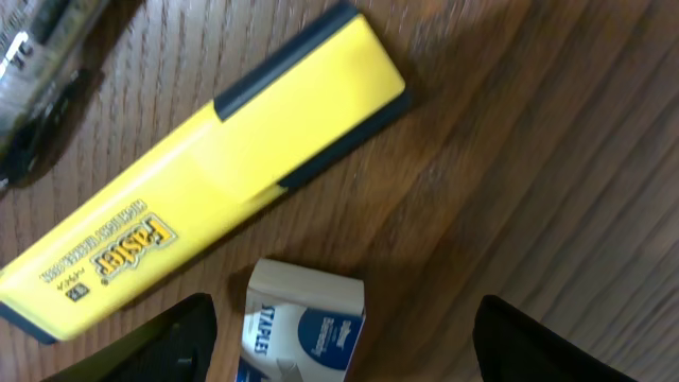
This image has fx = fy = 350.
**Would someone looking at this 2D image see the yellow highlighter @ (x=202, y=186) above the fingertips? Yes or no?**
yes

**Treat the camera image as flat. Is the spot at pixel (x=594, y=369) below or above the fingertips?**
below

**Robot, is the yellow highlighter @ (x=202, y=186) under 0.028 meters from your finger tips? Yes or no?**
no

